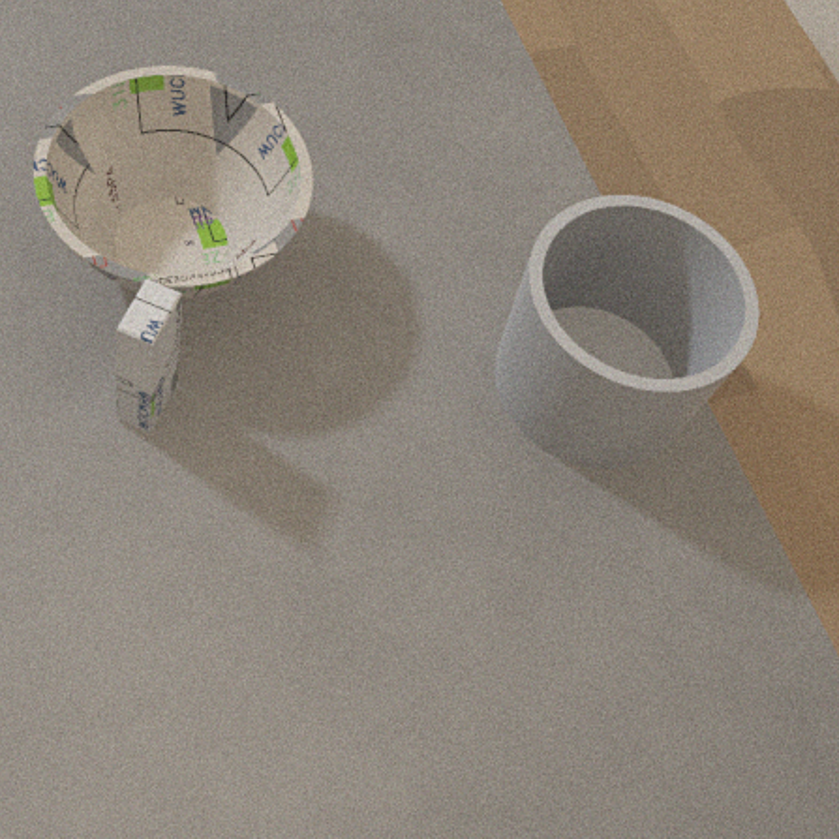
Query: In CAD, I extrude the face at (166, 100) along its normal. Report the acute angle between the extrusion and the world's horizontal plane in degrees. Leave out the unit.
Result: 25
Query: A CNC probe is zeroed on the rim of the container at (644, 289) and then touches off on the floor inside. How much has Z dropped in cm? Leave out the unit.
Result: 6
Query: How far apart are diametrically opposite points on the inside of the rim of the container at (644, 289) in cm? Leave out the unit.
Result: 7
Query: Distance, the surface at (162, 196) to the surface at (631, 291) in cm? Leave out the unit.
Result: 18
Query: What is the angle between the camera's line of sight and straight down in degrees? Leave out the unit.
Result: 31
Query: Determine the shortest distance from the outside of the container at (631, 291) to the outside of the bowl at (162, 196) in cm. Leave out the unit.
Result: 8
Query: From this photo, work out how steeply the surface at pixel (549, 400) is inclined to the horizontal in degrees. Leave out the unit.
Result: 87
